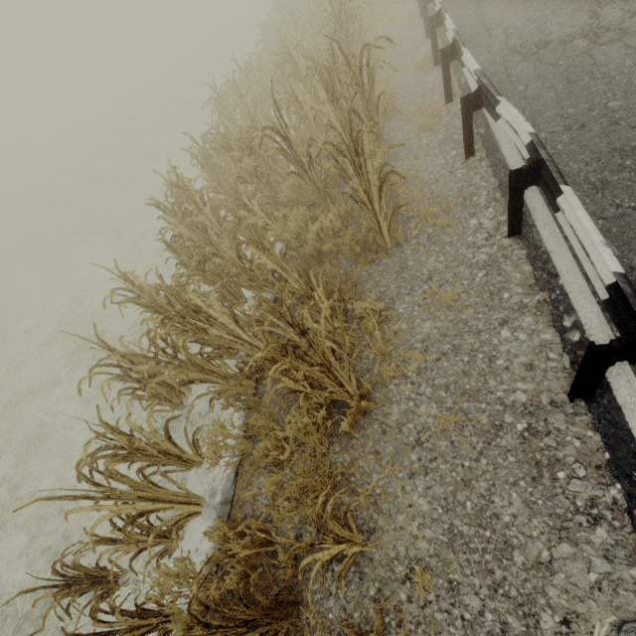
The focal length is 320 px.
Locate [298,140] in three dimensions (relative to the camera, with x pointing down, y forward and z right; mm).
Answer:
(-2702, 4844, -295)

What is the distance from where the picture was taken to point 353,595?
8.32 ft

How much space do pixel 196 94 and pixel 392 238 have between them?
23.3 m

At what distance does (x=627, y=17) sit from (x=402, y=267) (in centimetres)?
542

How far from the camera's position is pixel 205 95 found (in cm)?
1952

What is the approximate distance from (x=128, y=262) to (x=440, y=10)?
10.1 metres

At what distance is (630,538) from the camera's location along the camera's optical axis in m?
2.08

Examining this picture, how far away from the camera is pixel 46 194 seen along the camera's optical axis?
79.4 feet

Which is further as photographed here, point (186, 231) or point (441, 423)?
point (186, 231)

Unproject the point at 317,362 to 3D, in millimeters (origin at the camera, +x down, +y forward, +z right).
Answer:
(391, 2811, -4)

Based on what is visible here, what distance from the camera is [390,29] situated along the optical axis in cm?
1026

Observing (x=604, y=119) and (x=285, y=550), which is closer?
(x=285, y=550)

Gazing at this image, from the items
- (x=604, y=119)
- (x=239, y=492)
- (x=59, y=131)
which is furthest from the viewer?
(x=59, y=131)

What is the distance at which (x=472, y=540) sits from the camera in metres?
2.43

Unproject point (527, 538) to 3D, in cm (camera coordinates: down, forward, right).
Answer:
(160, 231, 152)

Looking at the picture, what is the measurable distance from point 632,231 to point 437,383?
7.75 ft

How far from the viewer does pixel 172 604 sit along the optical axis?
8.74 feet

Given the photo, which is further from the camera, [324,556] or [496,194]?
[496,194]

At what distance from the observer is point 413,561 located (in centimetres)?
250

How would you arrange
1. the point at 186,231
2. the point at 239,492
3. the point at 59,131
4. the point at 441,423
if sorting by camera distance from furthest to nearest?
1. the point at 59,131
2. the point at 186,231
3. the point at 239,492
4. the point at 441,423
